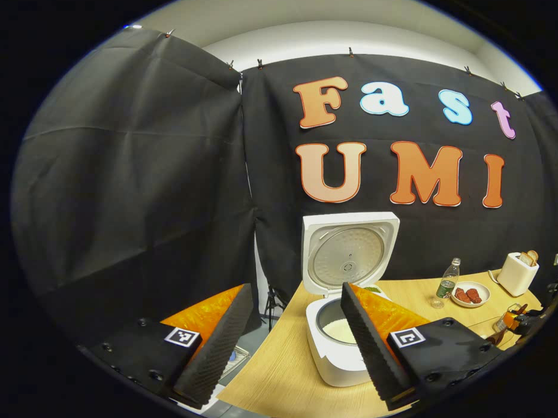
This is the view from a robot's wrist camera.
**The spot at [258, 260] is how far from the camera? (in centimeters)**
112.4 cm

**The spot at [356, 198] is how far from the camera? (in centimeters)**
81.9 cm

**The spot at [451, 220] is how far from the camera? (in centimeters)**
61.7 cm

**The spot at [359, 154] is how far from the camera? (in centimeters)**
76.8 cm

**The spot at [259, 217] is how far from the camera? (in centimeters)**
106.4 cm

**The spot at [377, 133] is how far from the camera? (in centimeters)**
71.5 cm

